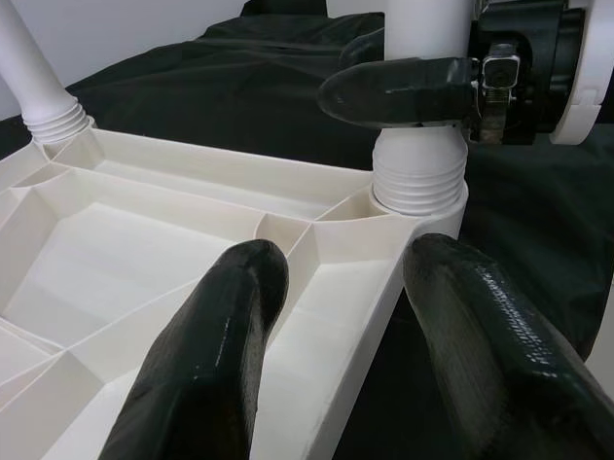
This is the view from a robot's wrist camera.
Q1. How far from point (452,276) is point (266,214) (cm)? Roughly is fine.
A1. Straight line: 15 cm.

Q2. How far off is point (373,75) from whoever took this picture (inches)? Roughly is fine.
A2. Roughly 5 in.

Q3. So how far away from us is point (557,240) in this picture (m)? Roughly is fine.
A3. Point (557,240) sits about 0.23 m away.

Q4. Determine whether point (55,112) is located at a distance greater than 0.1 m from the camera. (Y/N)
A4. Y

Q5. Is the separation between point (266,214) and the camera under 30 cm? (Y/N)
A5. Y

